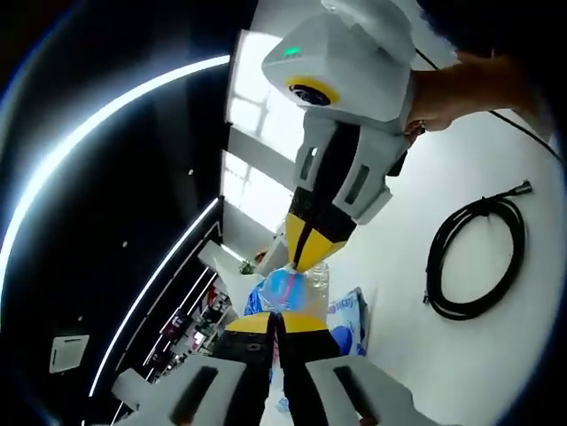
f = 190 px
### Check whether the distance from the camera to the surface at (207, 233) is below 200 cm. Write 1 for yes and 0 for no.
0

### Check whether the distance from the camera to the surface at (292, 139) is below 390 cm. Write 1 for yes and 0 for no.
1

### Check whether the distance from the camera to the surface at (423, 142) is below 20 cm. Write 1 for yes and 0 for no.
0

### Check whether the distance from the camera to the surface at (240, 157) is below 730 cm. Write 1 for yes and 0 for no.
1

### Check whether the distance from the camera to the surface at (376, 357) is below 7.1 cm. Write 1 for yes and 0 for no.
0

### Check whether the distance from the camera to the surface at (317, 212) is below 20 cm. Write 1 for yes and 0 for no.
1

